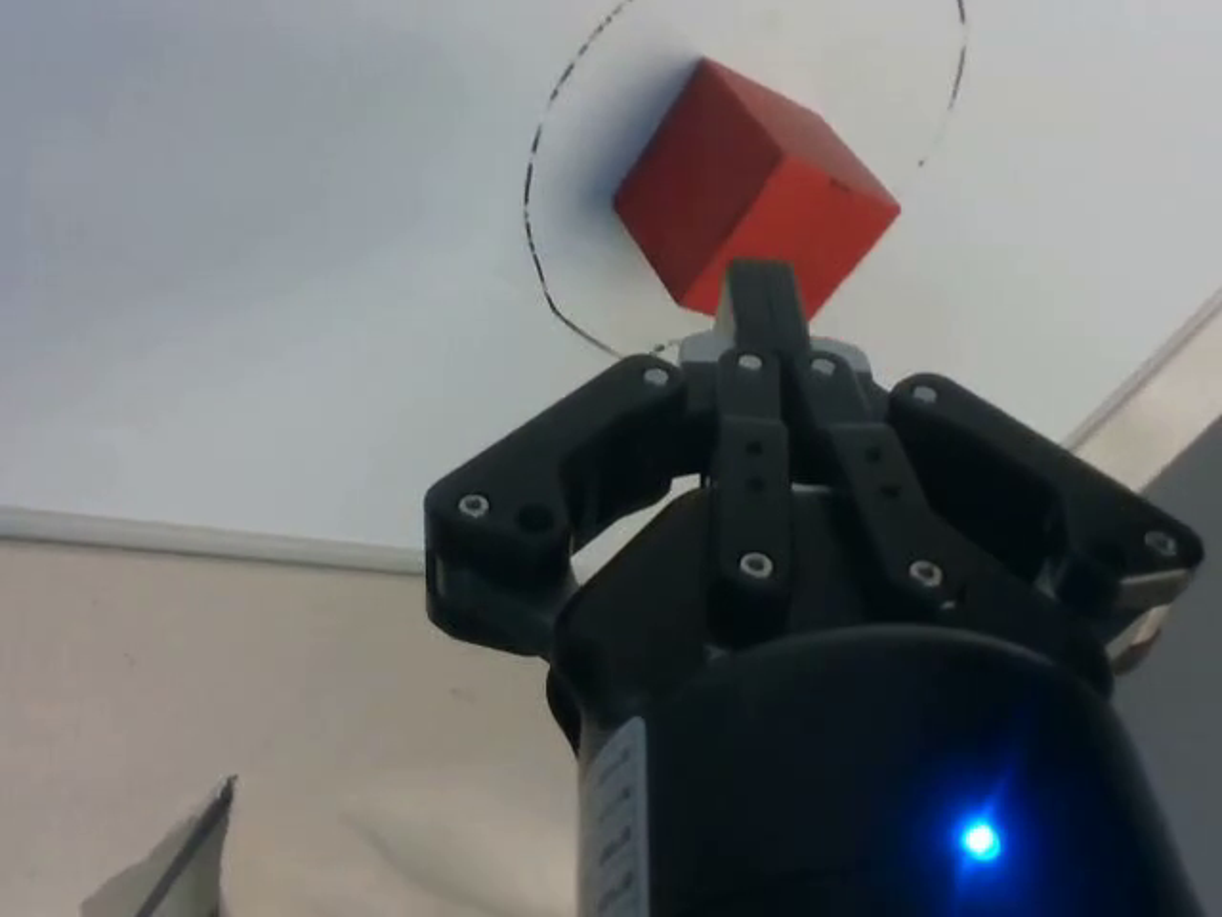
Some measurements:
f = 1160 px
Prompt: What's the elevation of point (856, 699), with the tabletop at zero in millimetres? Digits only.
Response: 237

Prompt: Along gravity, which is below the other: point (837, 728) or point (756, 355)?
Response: point (756, 355)

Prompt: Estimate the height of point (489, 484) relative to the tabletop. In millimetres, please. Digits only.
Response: 179

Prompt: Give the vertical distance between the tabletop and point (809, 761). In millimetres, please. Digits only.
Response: 241

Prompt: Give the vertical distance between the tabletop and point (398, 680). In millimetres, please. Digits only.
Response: 0

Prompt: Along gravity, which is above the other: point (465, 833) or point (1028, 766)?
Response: point (1028, 766)

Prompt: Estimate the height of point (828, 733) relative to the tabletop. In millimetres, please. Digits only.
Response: 239

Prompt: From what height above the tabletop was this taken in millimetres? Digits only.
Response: 282

